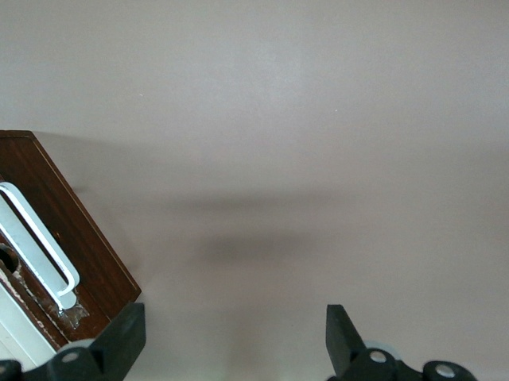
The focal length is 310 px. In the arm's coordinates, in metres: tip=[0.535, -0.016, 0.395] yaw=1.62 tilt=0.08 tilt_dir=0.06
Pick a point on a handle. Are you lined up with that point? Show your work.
Handle: at (36, 241)
Spot straight below the gripper: (248, 169)
Error right in the picture ≈ -0.290 m
Error up in the picture ≈ -0.071 m
Picture right, in the arm's axes = (cos(yaw), sin(yaw)) = (cos(1.62), sin(1.62)) = (-0.049, 0.999)
Picture up, in the arm's axes = (-sin(yaw), cos(yaw)) = (-0.999, -0.049)
Move = error right · picture right + error up · picture up = -0.290 · (-0.049, 0.999) + (-0.071) · (-0.999, -0.049) = (0.085, -0.286) m
Goal = tip + move = (0.535, -0.016) + (0.085, -0.286) = (0.620, -0.302) m
Length of the move = √(0.085² + (-0.286)²) = 0.298 m
Lined up (within 0.02 m)? 0.298 ≥ 0.02, so no
